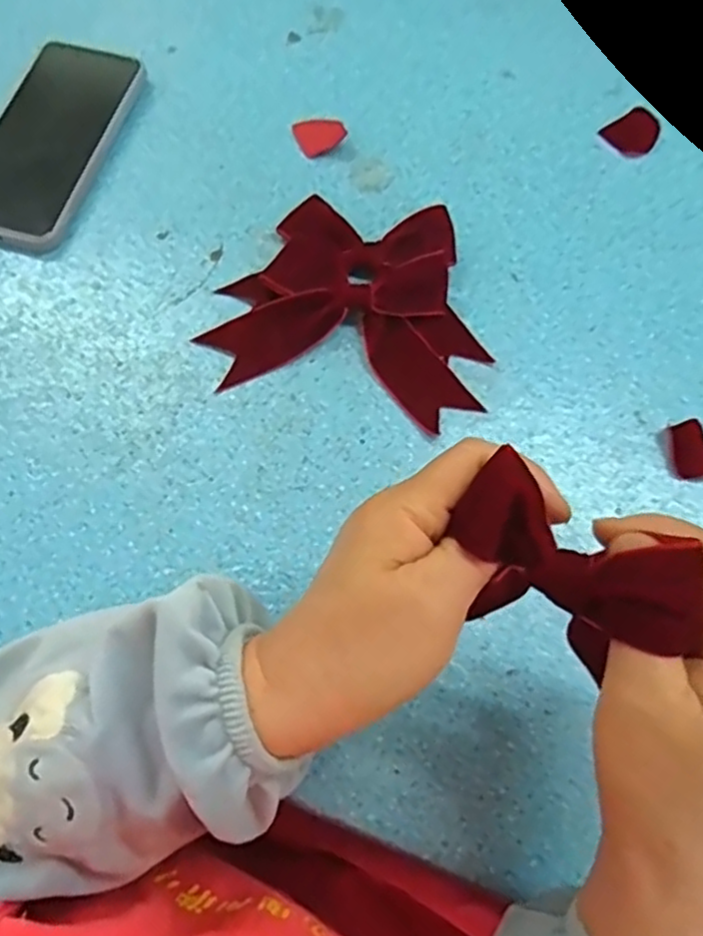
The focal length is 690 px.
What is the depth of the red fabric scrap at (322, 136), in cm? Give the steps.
Opposite edges: (291, 133), (347, 133)
Real span ≈ 3.9 cm
Span in the image = 347 - 291 = 56 px
Distance from the camera = focal length · real span / span in the image = 690 · 3.9 / 56 = 48.1 cm
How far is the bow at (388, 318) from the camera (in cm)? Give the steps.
Opposite edges: (193, 341), (478, 341)
Real span ≈ 17.2 cm
Span in the image = 478 - 193 = 285 px
Distance from the camera = focal length · real span / span in the image = 690 · 17.2 / 285 = 41.6 cm
